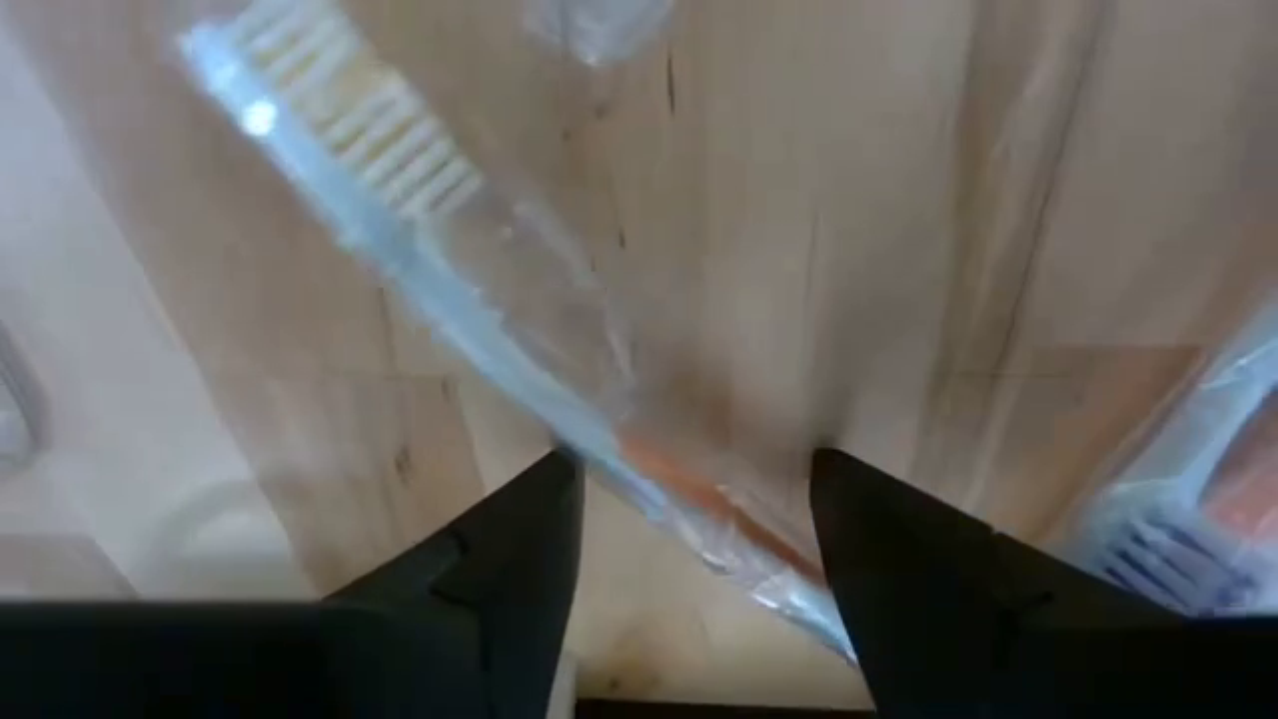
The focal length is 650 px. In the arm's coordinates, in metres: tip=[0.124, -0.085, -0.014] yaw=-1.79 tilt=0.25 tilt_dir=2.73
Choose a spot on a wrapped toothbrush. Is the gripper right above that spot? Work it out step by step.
Wrapped toothbrush: pixel (470, 318)
Where the gripper would land: (702, 468)
Gap right in the picture ≈ -0.036 m
Gap up in the picture ≈ 0.028 m
Picture right, in the arm's axes = (cos(yaw), sin(yaw)) = (cos(-1.79), sin(-1.79)) = (-0.217, -0.976)
Picture up, in the arm's axes = (-sin(yaw), cos(yaw)) = (0.976, -0.217)
Move = gap right × picture right + gap up × picture up = -0.036 × (-0.217, -0.976) + 0.028 × (0.976, -0.217) = (0.035, 0.029) m
Goal = tip + move = (0.124, -0.085) + (0.035, 0.029) = (0.159, -0.056) m
Distance to move = √(0.035² + 0.029²) = 0.045 m
Lined up (within 0.02 m)? 0.045 ≥ 0.02, so no
